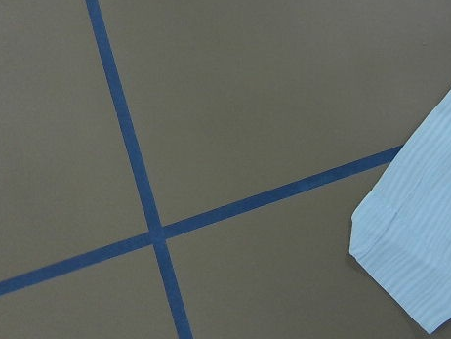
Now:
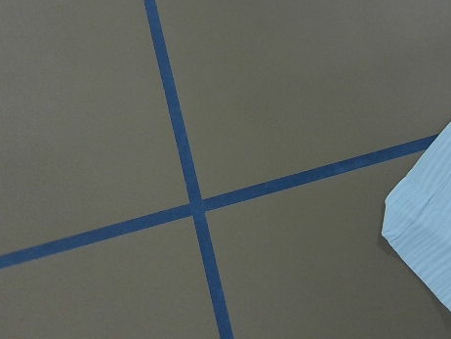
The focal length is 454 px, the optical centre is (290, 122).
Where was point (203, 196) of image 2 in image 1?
[163, 223]
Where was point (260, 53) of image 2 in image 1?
[216, 68]
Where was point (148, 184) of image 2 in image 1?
[104, 213]
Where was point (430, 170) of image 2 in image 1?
[397, 182]
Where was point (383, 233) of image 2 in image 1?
[350, 251]
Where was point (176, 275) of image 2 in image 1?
[137, 307]
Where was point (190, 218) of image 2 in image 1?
[151, 247]
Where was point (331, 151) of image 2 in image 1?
[294, 169]
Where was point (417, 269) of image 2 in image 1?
[386, 285]
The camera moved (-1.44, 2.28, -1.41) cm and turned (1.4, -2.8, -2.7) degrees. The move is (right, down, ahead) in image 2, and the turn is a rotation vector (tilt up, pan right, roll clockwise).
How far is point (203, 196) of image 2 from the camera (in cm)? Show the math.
In image 1: (163, 223)
Lens distortion: small
Without the rotation = (163, 223) rotated by (-1.4, 2.8, 2.7) degrees = (181, 228)
Parallax in y = 228 - 196 = 32 px
Pixels from centre = 228 - 122 = 106 px
Depth = (focal length * move down - pixels from centre * move ahead) / parallax = (454 * 2.28 - 106 * (-1.41)) / 32 = (1035.12 - (-149.46)) / 32 = 1184.58 / 32 = 37.0 cm
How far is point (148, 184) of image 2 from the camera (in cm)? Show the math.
In image 1: (104, 213)
Lens distortion: small
Without the rotation = (104, 213) rotated by (-1.4, 2.8, 2.7) degrees = (124, 215)
Parallax in y = 215 - 184 = 31 px
Pixels from centre = 215 - 122 = 93 px
Depth = (focal length * move down - pixels from centre * move ahead) / parallax = (454 * 2.28 - 93 * (-1.41)) / 31 = (1035.12 - (-131.13)) / 31 = 1166.25 / 31 = 37.6 cm
